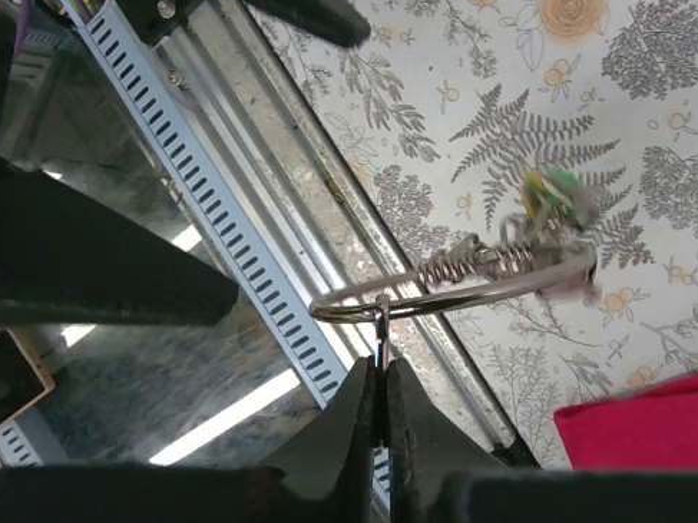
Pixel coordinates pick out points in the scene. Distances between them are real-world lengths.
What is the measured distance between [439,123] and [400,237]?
8.5cm

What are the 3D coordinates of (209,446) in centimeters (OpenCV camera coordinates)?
(-12.8, 17.1, 51.7)

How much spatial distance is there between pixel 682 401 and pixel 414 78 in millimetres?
283

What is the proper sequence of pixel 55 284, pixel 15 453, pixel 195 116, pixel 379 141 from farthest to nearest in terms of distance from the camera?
pixel 15 453 > pixel 195 116 > pixel 379 141 > pixel 55 284

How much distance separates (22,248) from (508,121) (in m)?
0.318

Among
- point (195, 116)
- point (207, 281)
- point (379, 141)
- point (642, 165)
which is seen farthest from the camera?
point (195, 116)

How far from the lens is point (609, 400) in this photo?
0.382 meters

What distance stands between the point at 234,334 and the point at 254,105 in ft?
0.621

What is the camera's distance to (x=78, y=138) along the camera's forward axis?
509mm

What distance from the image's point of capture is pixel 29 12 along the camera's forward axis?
0.495 meters

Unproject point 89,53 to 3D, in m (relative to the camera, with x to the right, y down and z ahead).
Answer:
(-0.215, -0.173, 0.489)

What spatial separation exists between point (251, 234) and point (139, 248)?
313mm

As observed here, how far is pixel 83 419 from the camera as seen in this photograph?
1.869 ft

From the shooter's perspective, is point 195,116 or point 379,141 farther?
point 195,116

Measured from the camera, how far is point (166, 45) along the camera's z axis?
46.0cm

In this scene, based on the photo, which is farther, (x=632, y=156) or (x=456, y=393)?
(x=456, y=393)

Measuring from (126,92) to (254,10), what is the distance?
5.24 inches

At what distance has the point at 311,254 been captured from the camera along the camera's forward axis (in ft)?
1.465

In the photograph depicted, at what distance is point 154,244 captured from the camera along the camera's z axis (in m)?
0.155

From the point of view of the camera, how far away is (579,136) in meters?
0.362

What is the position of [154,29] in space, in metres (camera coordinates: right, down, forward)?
(-0.150, -0.180, 0.454)

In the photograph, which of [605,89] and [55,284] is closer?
[55,284]

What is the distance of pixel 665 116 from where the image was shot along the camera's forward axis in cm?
34.1
